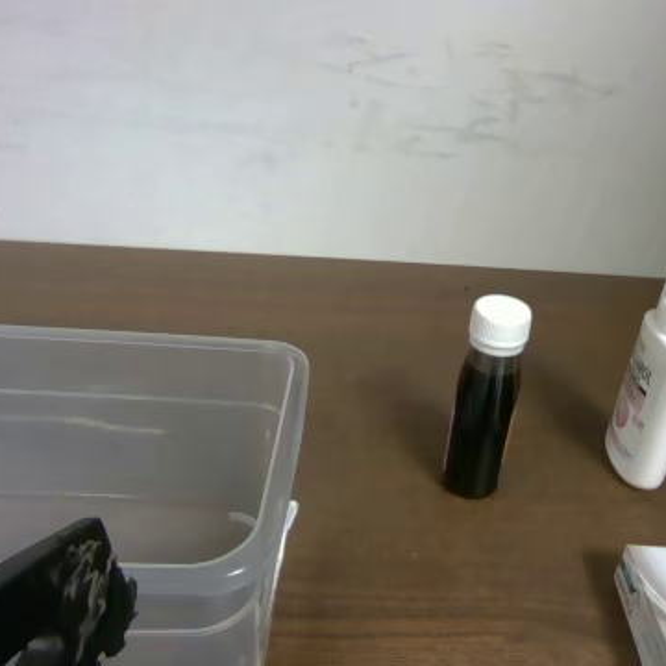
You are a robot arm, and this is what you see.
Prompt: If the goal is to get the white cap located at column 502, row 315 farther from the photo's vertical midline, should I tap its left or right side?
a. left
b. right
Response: a.

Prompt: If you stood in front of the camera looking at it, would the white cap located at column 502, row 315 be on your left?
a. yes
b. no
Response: a.

